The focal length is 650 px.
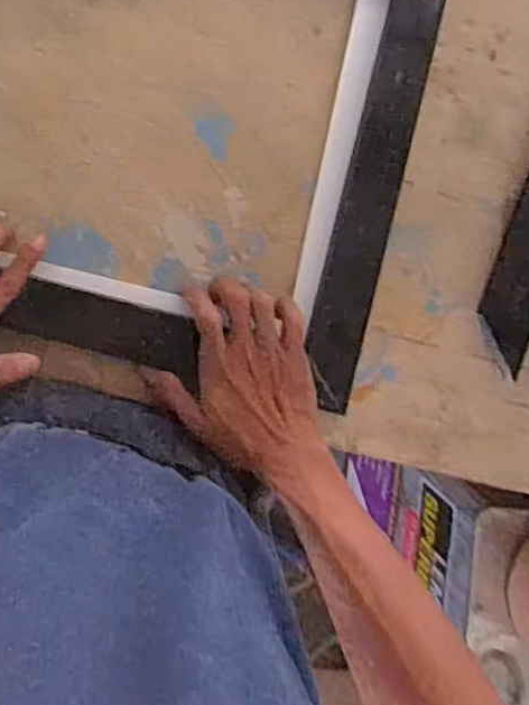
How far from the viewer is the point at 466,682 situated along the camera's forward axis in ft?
1.668

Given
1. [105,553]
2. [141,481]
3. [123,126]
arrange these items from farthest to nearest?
[123,126] > [141,481] > [105,553]

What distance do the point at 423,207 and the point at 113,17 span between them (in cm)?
32.4

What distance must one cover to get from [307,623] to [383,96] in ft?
1.460

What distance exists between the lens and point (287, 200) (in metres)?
0.576

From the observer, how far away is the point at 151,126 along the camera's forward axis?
0.523 metres

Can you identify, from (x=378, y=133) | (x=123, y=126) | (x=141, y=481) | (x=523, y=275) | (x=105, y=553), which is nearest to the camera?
(x=105, y=553)

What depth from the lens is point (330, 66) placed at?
21.92 inches

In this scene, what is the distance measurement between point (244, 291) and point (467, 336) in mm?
221

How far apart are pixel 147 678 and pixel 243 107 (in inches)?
16.36

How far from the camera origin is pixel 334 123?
1.866 feet

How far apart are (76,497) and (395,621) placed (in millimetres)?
226

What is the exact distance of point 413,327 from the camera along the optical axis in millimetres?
638

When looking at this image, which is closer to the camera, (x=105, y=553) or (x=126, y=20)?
(x=105, y=553)

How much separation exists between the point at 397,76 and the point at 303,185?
0.422 feet

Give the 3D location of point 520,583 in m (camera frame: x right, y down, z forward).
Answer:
(0.259, 0.220, 0.880)

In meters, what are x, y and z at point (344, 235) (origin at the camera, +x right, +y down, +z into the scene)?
(0.068, -0.107, 0.587)

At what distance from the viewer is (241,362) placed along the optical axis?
21.69 inches

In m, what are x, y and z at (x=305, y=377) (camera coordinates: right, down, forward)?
(0.028, 0.011, 0.564)

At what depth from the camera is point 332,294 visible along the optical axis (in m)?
0.597

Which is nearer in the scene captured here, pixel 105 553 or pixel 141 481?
pixel 105 553

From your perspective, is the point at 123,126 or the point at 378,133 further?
the point at 378,133

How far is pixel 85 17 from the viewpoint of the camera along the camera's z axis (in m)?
0.486
